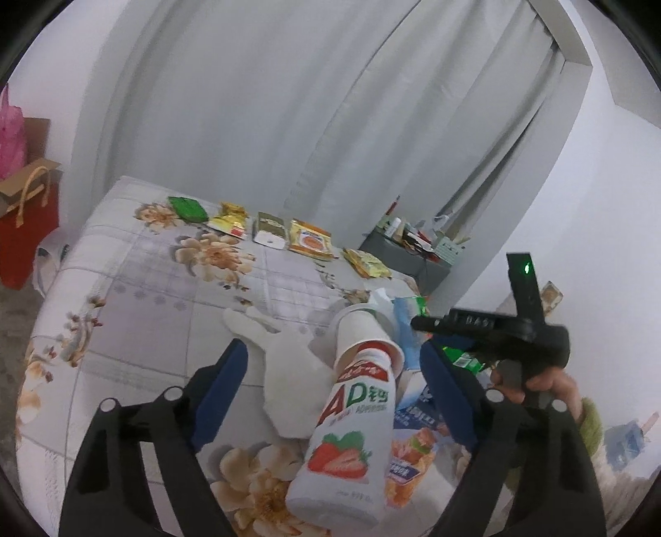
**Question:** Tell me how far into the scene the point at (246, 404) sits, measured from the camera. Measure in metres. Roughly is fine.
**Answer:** The camera is 0.20 metres from the point at (246, 404).

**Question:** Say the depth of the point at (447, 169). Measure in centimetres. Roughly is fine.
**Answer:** The depth is 124 centimetres.

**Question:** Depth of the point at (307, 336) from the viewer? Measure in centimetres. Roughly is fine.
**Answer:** Roughly 31 centimetres.

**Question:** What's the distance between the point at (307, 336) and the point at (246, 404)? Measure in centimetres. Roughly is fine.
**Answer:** I get 13 centimetres.

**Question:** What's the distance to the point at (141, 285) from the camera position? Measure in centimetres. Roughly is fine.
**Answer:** The depth is 23 centimetres.

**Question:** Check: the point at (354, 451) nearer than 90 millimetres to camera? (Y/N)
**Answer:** N.

